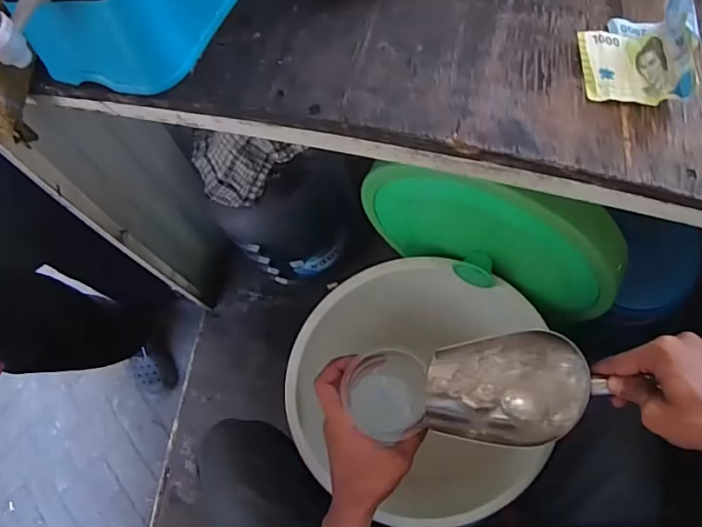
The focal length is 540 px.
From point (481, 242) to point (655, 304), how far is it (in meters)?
0.306

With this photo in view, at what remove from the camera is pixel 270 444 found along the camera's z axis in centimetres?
61.7

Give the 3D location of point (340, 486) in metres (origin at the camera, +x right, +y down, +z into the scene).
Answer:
(-0.015, 0.202, 0.458)

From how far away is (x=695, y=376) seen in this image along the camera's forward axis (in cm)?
28.3

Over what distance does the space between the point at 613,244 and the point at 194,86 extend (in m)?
0.450

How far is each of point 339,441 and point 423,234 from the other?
33.4 centimetres

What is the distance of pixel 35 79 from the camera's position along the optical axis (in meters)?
0.428

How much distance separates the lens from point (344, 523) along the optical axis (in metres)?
0.446

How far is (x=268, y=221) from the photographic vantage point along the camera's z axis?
91.4 centimetres

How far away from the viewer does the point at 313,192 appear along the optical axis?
0.944 m

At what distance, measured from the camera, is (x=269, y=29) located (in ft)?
1.335

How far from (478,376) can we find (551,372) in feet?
0.202

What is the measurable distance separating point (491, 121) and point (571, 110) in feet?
0.195

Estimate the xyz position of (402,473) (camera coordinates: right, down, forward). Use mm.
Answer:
(41, 187, 452)

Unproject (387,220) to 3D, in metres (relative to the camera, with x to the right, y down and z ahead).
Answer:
(0.049, -0.058, 0.725)

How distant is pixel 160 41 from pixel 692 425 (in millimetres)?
465

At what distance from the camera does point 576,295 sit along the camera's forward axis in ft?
1.981

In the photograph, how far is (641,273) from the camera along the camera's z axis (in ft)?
2.458
